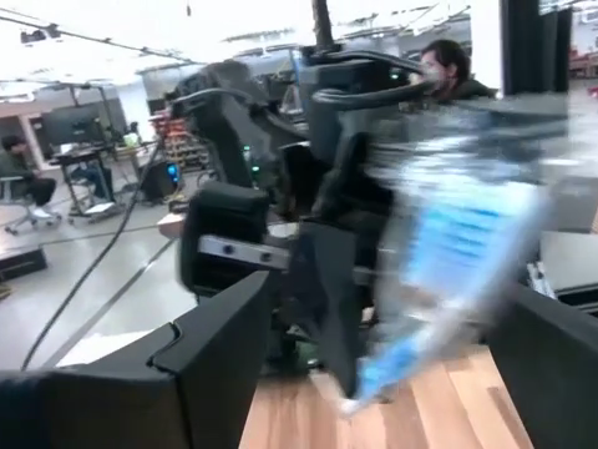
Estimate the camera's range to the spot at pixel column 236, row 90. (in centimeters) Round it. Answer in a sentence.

The distance from the camera to the spot at pixel column 236, row 90 is 43cm.

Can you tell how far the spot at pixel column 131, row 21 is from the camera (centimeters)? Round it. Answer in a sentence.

Relative to the camera, the spot at pixel column 131, row 21 sits at a depth of 467cm.

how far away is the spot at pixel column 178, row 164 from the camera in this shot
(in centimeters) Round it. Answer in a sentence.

From the lens, the spot at pixel column 178, row 164 is about 508cm away.

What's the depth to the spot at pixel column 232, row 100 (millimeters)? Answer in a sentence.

The estimated depth of the spot at pixel column 232, row 100 from the camera is 422mm.

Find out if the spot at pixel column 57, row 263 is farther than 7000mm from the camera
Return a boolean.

false

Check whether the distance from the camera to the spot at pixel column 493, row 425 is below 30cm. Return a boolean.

false

